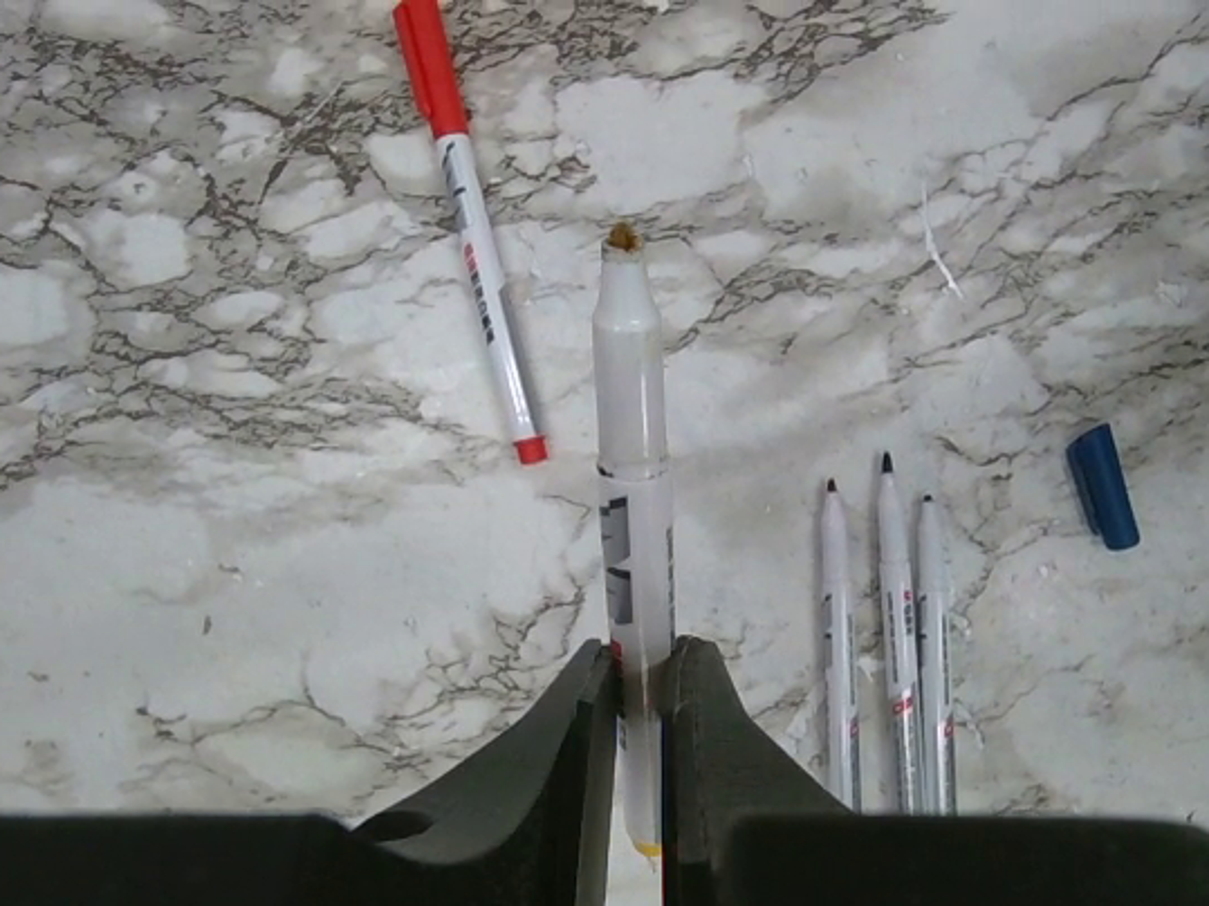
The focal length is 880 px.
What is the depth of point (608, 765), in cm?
12.2
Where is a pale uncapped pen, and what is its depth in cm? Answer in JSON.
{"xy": [633, 427], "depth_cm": 12.0}
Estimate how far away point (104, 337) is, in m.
0.268
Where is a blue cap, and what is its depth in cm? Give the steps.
Pixel: (1102, 485)
Edge pixels: (1085, 433), (1116, 550)
Size in pixels = √((1116 − 1085)² + (550 − 433)²) = 121 px
Actual size ≈ 4.1 cm
Depth = focal length × actual size ÷ size in pixels = 880 × 4.1 ÷ 121 = 29.8 cm
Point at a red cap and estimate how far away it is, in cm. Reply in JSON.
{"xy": [429, 68], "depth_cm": 25.5}
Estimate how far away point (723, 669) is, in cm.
12.9
